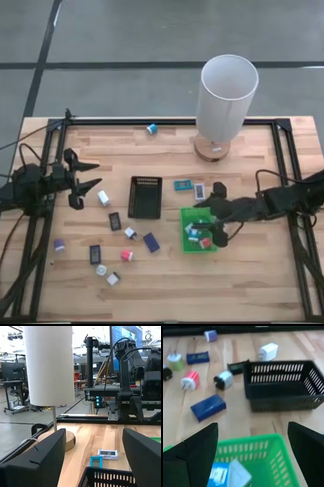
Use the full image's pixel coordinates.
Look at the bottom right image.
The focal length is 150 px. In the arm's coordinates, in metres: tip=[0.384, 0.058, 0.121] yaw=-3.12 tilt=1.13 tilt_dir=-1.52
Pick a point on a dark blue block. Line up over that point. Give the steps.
Dark blue block: at (208, 407)
Where the gripper would land: (255, 483)
Offset right in the picture ≈ -0.083 m
Offset up in the picture ≈ 0.129 m
Picture right, in the arm's axes = (cos(yaw), sin(yaw)) = (cos(-3.12), sin(-3.12)) = (-1.000, -0.022)
Picture up, in the arm's axes = (-sin(yaw), cos(yaw)) = (0.022, -1.000)
Move = offset right * picture right + offset up * picture up = -0.083 * (-1.000, -0.022) + 0.129 * (0.022, -1.000) = (0.086, -0.127) m
Goal = tip + move = (0.384, 0.058) + (0.086, -0.127) = (0.470, -0.069) m
Length of the move = sqrt(0.086^2 + (-0.127)^2) = 0.153 m
Already lined up (within 0.02 m)? 0.153 >= 0.02, so no
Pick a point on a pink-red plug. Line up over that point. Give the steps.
Pink-red plug: at (190, 381)
Where the gripper would land: (255, 483)
Offset right in the picture ≈ -0.131 m
Offset up in the picture ≈ 0.195 m
Picture right, in the arm's axes = (cos(yaw), sin(yaw)) = (cos(-3.12), sin(-3.12)) = (-1.000, -0.022)
Picture up, in the arm's axes = (-sin(yaw), cos(yaw)) = (0.022, -1.000)
Move = offset right * picture right + offset up * picture up = -0.131 * (-1.000, -0.022) + 0.195 * (0.022, -1.000) = (0.135, -0.192) m
Goal = tip + move = (0.384, 0.058) + (0.135, -0.192) = (0.519, -0.134) m
Length of the move = sqrt(0.135^2 + (-0.192)^2) = 0.235 m
Already lined up (within 0.02 m)? 0.235 >= 0.02, so no
